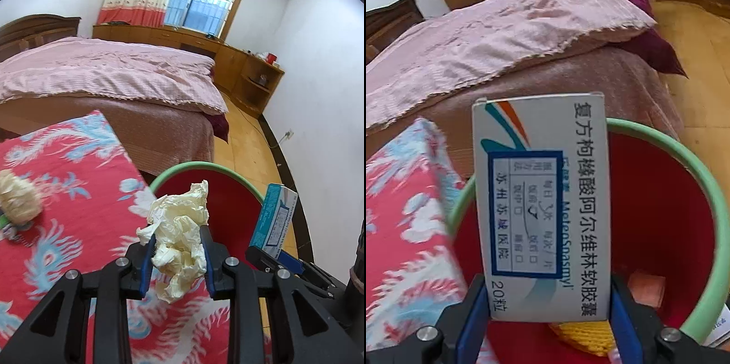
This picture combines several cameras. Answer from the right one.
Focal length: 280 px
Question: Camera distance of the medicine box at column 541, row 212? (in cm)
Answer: 10.2 centimeters from the camera.

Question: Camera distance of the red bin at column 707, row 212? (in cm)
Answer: 17.9 centimeters from the camera.

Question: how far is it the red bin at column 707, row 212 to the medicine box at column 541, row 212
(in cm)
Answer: The distance is about 13.9 centimeters.

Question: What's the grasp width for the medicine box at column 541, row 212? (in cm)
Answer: It measures about 4.9 centimeters.

